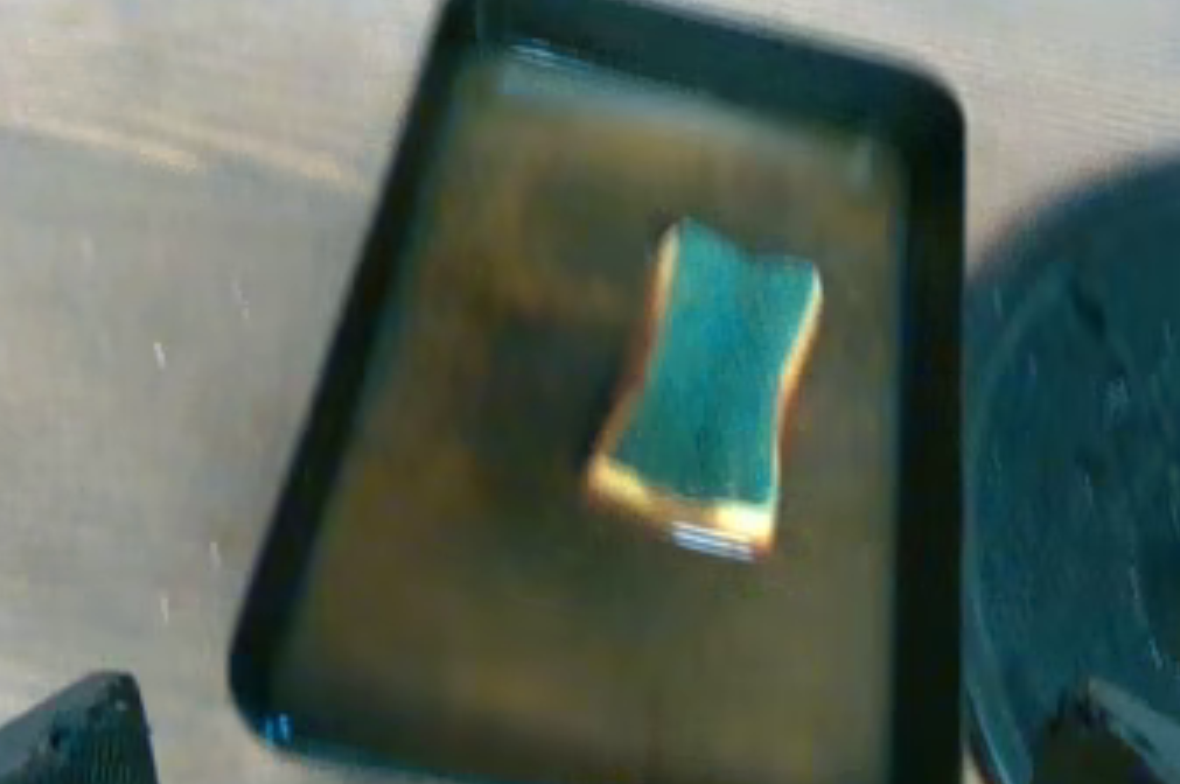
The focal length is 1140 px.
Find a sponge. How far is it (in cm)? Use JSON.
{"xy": [684, 467], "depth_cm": 32.4}
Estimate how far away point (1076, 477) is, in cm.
37.3
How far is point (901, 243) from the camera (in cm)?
40.6
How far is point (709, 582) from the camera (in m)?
0.337
